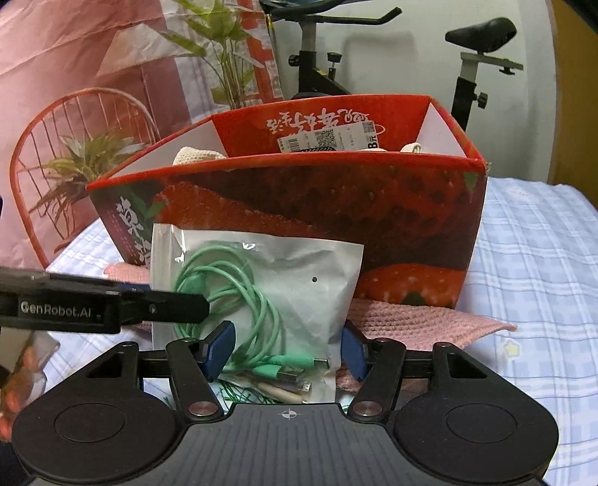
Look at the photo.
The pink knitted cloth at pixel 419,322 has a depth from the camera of 148 millimeters.
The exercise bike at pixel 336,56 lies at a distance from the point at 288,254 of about 1081 millimeters.
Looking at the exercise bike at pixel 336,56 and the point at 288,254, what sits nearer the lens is the point at 288,254.
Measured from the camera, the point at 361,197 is 130 millimeters away.
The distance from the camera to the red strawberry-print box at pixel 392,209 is 128 millimeters.
